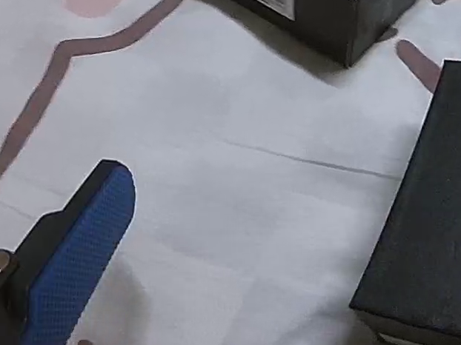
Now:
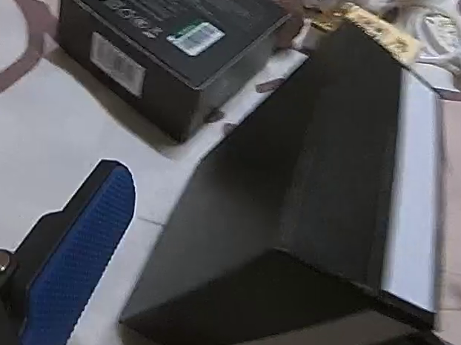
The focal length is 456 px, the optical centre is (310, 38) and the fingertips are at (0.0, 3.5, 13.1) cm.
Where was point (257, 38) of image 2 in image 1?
out of view
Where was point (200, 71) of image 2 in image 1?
out of view
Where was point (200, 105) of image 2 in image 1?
[362, 18]
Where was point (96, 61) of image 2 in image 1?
out of view
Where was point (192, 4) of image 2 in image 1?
out of view
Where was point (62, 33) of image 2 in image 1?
out of view
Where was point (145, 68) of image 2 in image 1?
out of view
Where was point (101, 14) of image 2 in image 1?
out of view
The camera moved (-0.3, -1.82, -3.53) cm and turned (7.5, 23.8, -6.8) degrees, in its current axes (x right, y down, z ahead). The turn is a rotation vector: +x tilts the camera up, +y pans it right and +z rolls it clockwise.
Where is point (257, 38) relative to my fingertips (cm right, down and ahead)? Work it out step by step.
In image 1: out of view, so can't triangulate
Estimated depth ≈ 25.0 cm
Right of the camera = (x − centre x) × depth ÷ focal length = (257 − 310) × 25.0 ÷ 456 = -2.9 cm
Down from the camera = (y − centre y) × depth ÷ focal length = (38 − 38) × 25.0 ÷ 456 = 0.0 cm
From the fingertips = (right, down, depth) − fingertips = (-2.9, 0.0, 25.0) − (0.0, 3.5, 13.1) = (-2.9, -3.5, 11.9) cm
Would the fingertips close on that exact spot? no
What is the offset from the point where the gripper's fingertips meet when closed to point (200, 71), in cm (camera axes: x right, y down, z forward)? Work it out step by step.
In image 1: out of view, so can't triangulate
Estimated depth ≈ 21.1 cm
Right of the camera = (x − centre x) × depth ÷ focal length = (200 − 310) × 21.1 ÷ 456 = -5.1 cm
Down from the camera = (y − centre y) × depth ÷ focal length = (71 − 38) × 21.1 ÷ 456 = 1.5 cm
From the fingertips = (right, down, depth) − fingertips = (-5.1, 1.5, 21.1) − (0.0, 3.5, 13.1) = (-5.1, -2.0, 8.0) cm
Would the fingertips close on that exact spot? no
